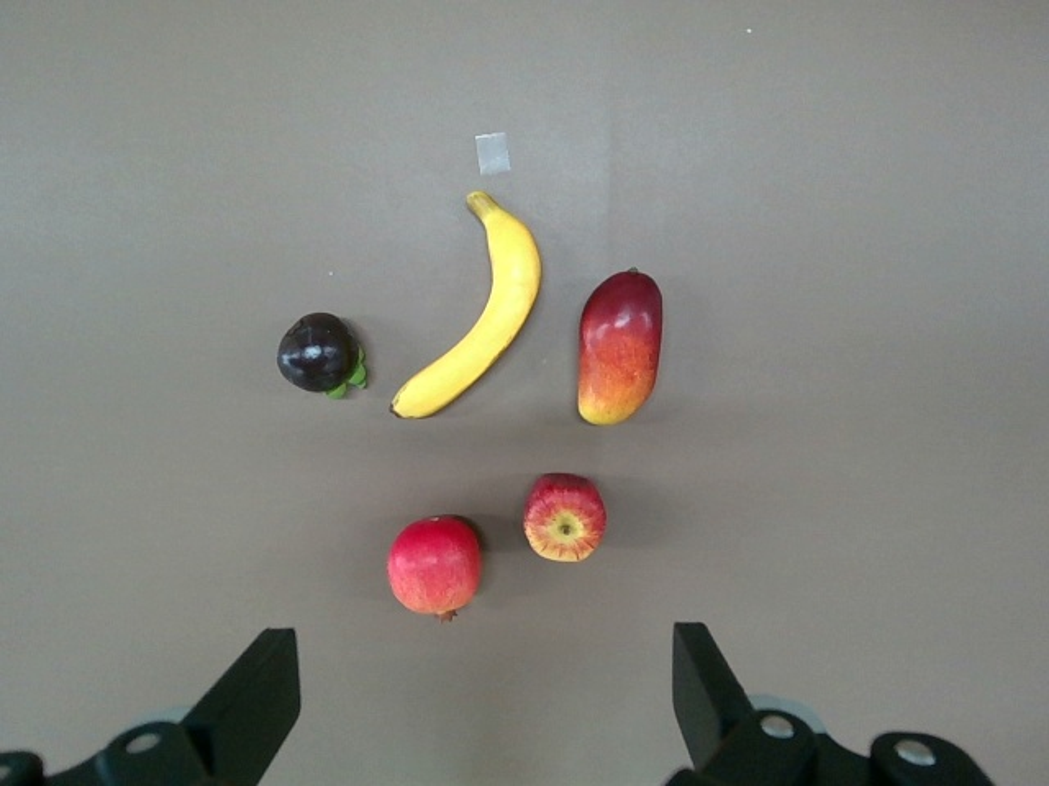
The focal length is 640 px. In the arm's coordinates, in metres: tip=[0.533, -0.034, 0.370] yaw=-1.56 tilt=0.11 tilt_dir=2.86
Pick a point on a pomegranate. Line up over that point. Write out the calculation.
Pomegranate: pixel (435, 555)
Going straight down, the gripper lands at: (532, 386)
Gap right in the picture ≈ -0.076 m
Gap up in the picture ≈ -0.124 m
Picture right, in the arm's axes = (cos(yaw), sin(yaw)) = (cos(-1.56), sin(-1.56)) = (0.011, -1.000)
Picture up, in the arm's axes = (-sin(yaw), cos(yaw)) = (1.000, 0.011)
Move = gap right × picture right + gap up × picture up = -0.076 × (0.011, -1.000) + (-0.124) × (1.000, 0.011) = (-0.125, 0.075) m
Goal = tip + move = (0.533, -0.034) + (-0.125, 0.075) = (0.408, 0.041) m
Length of the move = √((-0.125)² + 0.075²) = 0.146 m
Lined up to begin with (within 0.02 m)? 0.146 ≥ 0.02, so no
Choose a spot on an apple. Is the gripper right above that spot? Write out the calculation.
Apple: pixel (566, 514)
Going straight down, the gripper lands at: (532, 386)
Gap right in the picture ≈ 0.027 m
Gap up in the picture ≈ -0.091 m
Picture right, in the arm's axes = (cos(yaw), sin(yaw)) = (cos(-1.56), sin(-1.56)) = (0.011, -1.000)
Picture up, in the arm's axes = (-sin(yaw), cos(yaw)) = (1.000, 0.011)
Move = gap right × picture right + gap up × picture up = 0.027 × (0.011, -1.000) + (-0.091) × (1.000, 0.011) = (-0.091, -0.028) m
Goal = tip + move = (0.533, -0.034) + (-0.091, -0.028) = (0.442, -0.062) m
Length of the move = √((-0.091)² + (-0.028)²) = 0.095 m
Lined up (within 0.02 m)? 0.095 ≥ 0.02, so no
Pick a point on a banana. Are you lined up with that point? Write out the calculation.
Banana: pixel (461, 367)
Going straight down, the gripper lands at: (532, 386)
Gap right in the picture ≈ -0.054 m
Gap up in the picture ≈ 0.022 m
Picture right, in the arm's axes = (cos(yaw), sin(yaw)) = (cos(-1.56), sin(-1.56)) = (0.011, -1.000)
Picture up, in the arm's axes = (-sin(yaw), cos(yaw)) = (1.000, 0.011)
Move = gap right × picture right + gap up × picture up = -0.054 × (0.011, -1.000) + 0.022 × (1.000, 0.011) = (0.021, 0.054) m
Goal = tip + move = (0.533, -0.034) + (0.021, 0.054) = (0.554, 0.020) m
Length of the move = √(0.021² + 0.054²) = 0.058 m
Lined up (within 0.02 m)? 0.058 ≥ 0.02, so no
